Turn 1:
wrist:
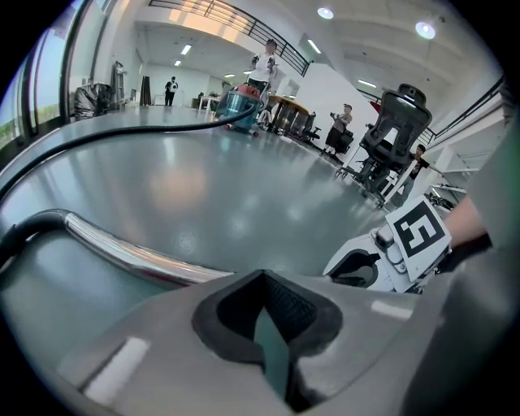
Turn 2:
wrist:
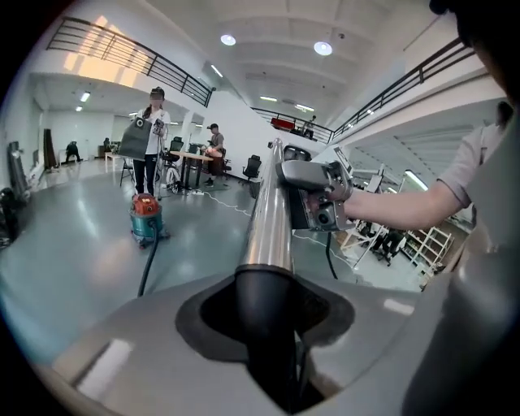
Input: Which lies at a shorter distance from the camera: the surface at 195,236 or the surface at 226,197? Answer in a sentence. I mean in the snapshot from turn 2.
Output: The closer one is the surface at 195,236.
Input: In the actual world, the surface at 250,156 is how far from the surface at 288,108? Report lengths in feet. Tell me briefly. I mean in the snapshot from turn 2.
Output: Close to 19.1 feet.
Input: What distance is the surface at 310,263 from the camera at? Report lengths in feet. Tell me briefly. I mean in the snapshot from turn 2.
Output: Somewhere near 4.7 feet.
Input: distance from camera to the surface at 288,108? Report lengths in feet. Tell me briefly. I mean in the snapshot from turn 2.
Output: 22.6 feet.
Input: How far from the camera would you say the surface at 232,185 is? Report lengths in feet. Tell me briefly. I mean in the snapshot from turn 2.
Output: Maybe 12.5 feet.
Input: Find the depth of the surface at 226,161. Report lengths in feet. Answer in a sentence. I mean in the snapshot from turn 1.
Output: It's 1.4 feet away.
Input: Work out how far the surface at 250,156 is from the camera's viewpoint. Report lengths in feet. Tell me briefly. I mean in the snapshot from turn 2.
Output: Somewhere near 15.0 feet.
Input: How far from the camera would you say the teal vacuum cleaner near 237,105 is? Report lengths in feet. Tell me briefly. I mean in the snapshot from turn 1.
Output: Maybe 2.7 feet.
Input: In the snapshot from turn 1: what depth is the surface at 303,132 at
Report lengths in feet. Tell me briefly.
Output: Maybe 12.6 feet.
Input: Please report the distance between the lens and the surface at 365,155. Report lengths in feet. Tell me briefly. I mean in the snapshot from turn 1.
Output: Around 10.6 feet.
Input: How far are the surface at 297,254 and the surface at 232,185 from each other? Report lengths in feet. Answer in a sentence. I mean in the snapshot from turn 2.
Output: That's roughly 9.8 feet.
